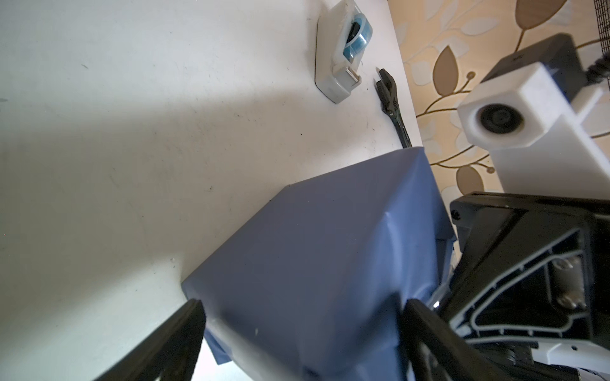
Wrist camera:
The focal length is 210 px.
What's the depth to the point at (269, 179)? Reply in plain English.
The estimated depth of the point at (269, 179) from the camera is 0.209 meters.
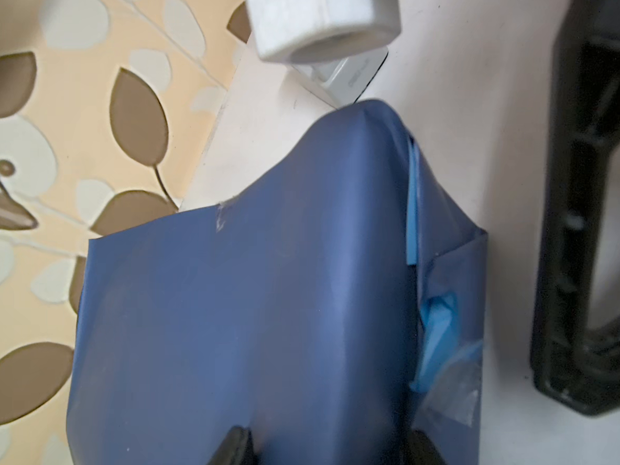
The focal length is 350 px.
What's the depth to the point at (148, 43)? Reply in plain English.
The estimated depth of the point at (148, 43) from the camera is 0.506 meters.
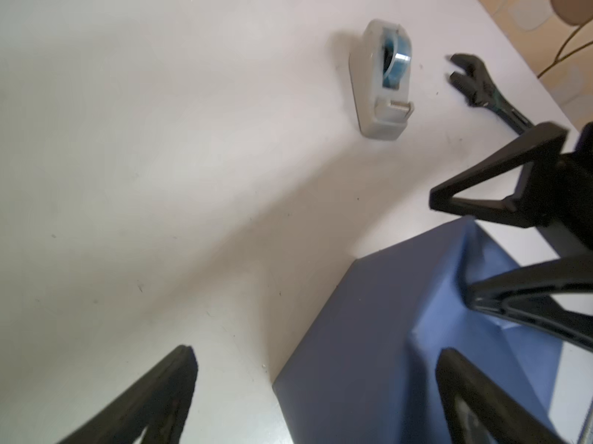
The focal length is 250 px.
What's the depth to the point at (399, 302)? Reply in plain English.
The estimated depth of the point at (399, 302) from the camera is 0.125 meters.
